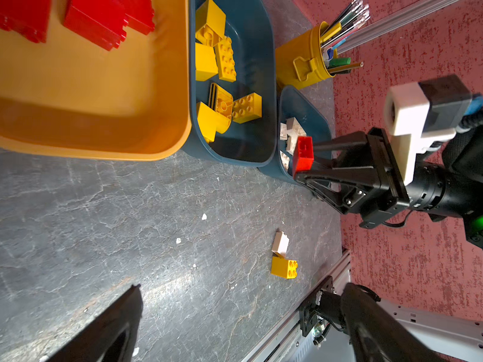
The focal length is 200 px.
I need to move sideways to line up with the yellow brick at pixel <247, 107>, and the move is 1.2 cm right.
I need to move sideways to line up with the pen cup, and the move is 11.9 cm right.
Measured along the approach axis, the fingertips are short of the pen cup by 37.1 cm.
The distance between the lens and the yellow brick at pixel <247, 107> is 32.0 cm.
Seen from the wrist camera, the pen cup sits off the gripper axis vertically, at 8.9 cm up.
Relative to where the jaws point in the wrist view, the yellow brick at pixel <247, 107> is 3.9 cm up.
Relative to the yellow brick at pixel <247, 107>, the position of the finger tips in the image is lower.
